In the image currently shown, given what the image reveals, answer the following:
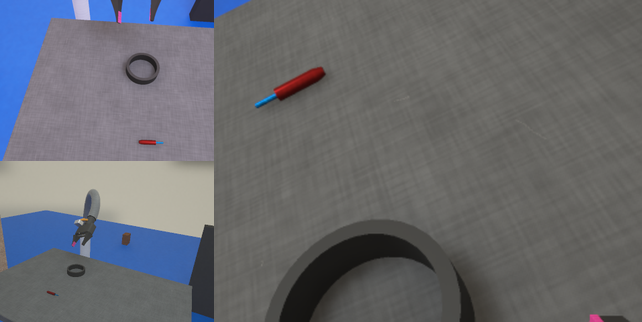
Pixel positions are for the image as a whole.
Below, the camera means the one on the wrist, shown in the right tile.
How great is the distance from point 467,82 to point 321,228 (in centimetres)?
12.4

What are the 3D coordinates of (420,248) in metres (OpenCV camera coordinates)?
(-0.003, 0.039, 0.227)

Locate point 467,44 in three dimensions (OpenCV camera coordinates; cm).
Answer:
(2.6, -7.8, 33.8)

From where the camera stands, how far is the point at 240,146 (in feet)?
1.15

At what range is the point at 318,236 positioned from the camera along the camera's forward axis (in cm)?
28.0

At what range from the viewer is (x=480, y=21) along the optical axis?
1.140ft

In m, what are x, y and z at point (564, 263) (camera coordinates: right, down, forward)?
(0.059, 0.044, 0.228)

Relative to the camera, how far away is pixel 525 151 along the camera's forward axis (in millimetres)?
271

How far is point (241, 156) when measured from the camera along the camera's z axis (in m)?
0.34

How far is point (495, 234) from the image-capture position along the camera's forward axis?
24.7 centimetres

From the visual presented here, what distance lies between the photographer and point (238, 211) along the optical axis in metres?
0.31

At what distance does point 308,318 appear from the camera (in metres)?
0.25

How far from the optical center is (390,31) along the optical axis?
0.37m
